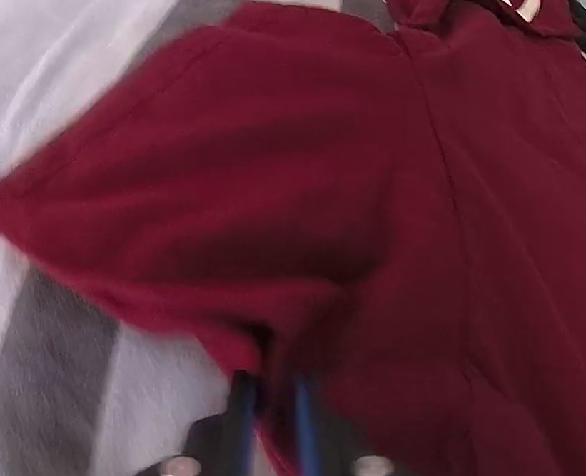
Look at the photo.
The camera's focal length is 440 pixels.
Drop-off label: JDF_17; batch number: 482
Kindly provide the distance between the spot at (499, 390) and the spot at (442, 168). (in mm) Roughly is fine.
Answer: The spot at (442, 168) lies at a distance from the spot at (499, 390) of about 104 mm.
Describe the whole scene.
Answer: A dark red garment with a sleeve and a collar is spread out on a white and grey striped cloth surface. The dark tips of a gripper are visible at the bottom edge, close to the fabric. The picture is slightly blurry.
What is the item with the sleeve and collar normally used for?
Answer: Wearing on the upper body.
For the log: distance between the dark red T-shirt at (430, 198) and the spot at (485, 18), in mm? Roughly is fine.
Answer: distance from the dark red T-shirt at (430, 198) to the spot at (485, 18) is roughly 251 mm
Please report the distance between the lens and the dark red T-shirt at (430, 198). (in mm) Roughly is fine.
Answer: The z-distance from the camera to the dark red T-shirt at (430, 198) is 189 mm.
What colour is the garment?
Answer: The garment is dark red.
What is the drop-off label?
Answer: The drop-off label is JDF_17.
